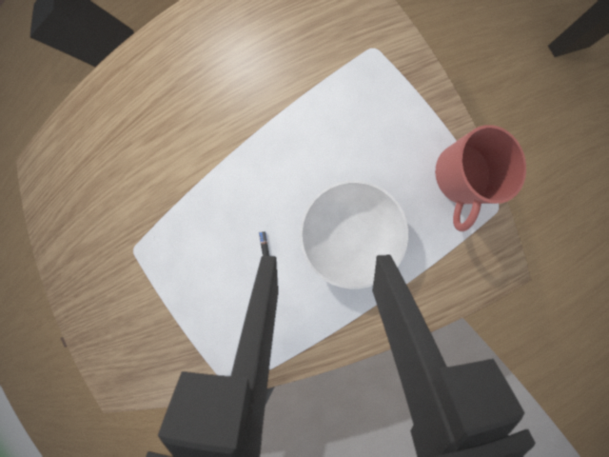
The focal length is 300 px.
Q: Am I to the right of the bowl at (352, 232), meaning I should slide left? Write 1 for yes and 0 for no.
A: 0
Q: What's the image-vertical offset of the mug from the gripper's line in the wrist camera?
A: 1.4 cm up
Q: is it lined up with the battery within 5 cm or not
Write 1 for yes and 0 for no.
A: 0
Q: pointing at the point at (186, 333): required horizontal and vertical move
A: 20.6 cm left, then 25.7 cm down
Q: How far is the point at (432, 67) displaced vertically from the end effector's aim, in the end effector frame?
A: 14.8 cm up
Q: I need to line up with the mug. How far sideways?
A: 23.0 cm right
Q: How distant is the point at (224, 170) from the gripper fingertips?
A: 31.6 cm
